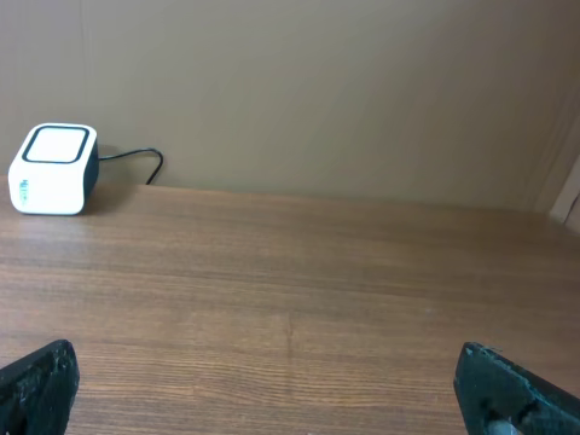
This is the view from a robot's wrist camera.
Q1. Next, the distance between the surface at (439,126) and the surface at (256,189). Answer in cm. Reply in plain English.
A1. Best guess: 30.5 cm.

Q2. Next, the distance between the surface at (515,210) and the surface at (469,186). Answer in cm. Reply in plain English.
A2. Best guess: 10.2 cm.

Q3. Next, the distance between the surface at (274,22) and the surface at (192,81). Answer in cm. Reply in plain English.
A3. Best guess: 14.3 cm.

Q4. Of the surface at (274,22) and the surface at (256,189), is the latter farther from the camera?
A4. yes

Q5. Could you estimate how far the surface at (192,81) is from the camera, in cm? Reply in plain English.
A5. 56.5 cm, roughly.

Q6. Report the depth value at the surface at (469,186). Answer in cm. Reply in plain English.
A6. Roughly 67.8 cm from the viewpoint.

